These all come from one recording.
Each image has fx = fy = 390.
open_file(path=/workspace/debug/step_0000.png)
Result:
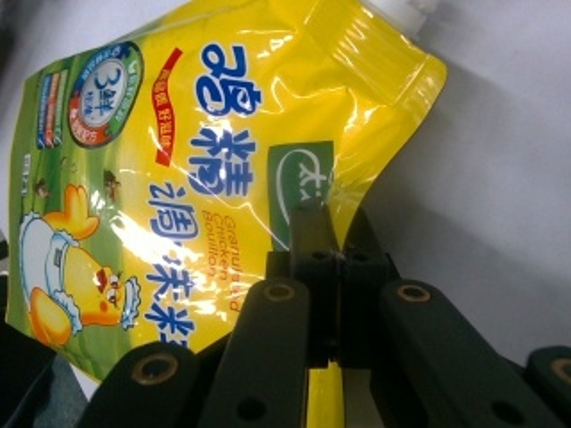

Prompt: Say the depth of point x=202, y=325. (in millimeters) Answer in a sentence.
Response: The camera is 111 millimetres from point x=202, y=325.

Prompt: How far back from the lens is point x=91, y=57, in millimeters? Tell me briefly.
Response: 152 millimetres.

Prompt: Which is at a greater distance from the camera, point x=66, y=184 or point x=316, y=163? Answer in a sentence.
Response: Point x=66, y=184 sits farther back.

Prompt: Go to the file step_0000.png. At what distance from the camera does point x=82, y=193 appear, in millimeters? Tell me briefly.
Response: Around 146 millimetres.

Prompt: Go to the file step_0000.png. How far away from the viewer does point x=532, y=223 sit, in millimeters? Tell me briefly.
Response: Roughly 96 millimetres.

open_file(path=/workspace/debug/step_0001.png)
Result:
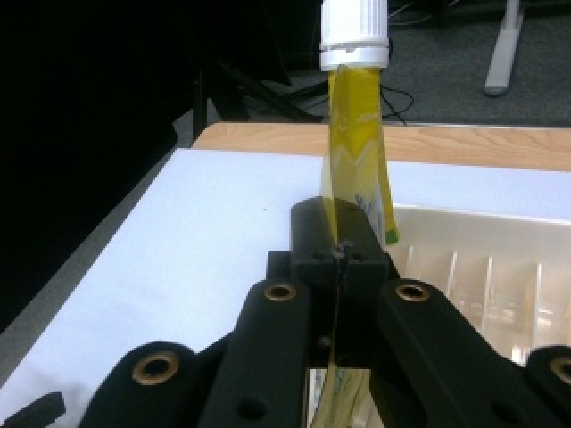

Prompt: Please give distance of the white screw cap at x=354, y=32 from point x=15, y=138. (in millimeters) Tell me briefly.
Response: Best guess: 1226 millimetres.

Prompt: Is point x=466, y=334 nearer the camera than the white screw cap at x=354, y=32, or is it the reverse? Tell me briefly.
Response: Point x=466, y=334, I think.

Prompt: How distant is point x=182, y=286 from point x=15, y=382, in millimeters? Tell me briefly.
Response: roughly 187 millimetres

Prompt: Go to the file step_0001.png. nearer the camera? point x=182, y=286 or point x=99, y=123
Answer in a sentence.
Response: Point x=182, y=286 is the nearer one.

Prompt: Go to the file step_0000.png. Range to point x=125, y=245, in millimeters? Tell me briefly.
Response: Maybe 127 millimetres.

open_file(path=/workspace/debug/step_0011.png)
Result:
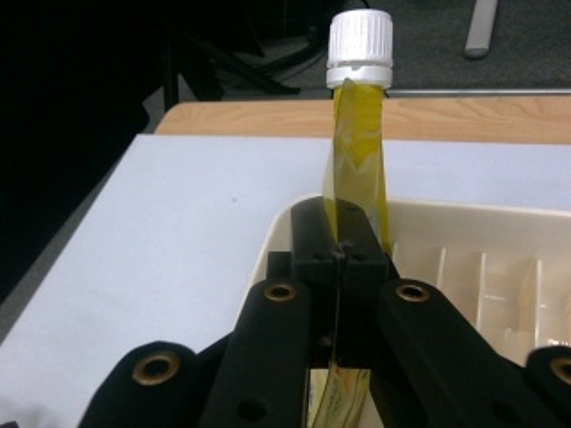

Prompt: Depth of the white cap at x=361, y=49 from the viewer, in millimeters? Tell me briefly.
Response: Looks like 97 millimetres.

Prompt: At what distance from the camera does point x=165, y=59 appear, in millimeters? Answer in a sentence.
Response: It's roughly 1345 millimetres from the lens.

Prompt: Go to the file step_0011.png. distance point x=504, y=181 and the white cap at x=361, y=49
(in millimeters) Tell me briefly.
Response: Best guess: 258 millimetres.

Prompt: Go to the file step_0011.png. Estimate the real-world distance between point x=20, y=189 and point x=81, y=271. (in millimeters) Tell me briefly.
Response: roughly 907 millimetres

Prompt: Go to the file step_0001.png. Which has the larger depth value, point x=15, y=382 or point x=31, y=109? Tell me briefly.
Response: Point x=31, y=109, by depth.

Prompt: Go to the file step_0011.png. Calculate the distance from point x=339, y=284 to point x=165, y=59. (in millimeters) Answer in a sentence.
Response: My estimate is 1444 millimetres.

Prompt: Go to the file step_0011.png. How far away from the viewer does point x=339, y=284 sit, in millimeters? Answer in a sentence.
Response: It's roughly 82 millimetres from the lens.

